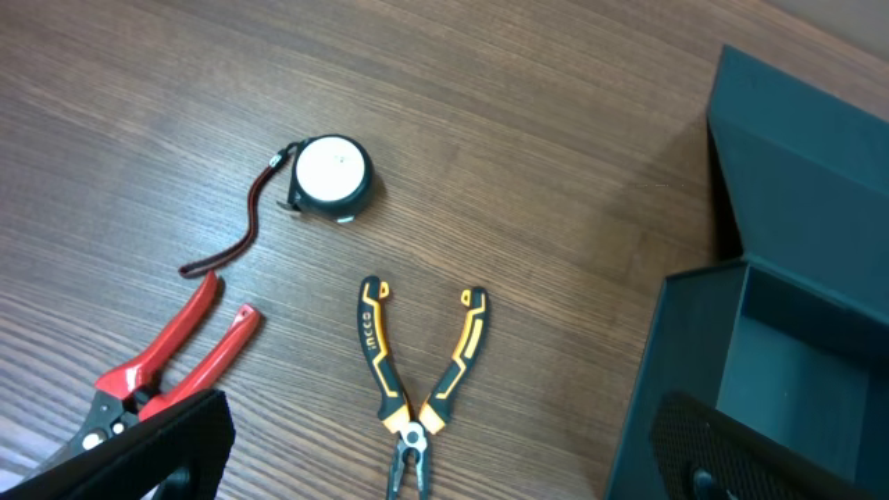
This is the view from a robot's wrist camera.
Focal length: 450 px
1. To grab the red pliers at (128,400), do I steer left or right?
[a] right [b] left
b
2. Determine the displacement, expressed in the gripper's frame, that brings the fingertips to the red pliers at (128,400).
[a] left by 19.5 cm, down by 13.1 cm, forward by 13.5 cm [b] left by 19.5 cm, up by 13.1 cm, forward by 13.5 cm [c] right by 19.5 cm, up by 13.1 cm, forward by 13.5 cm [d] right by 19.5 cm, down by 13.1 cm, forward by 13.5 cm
a
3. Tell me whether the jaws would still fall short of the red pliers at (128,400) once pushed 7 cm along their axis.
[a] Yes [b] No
a
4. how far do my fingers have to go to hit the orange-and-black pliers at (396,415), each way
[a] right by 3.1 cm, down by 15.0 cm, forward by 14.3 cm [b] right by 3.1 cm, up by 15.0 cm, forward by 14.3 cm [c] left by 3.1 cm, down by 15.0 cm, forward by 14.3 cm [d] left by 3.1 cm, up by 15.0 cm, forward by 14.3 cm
c
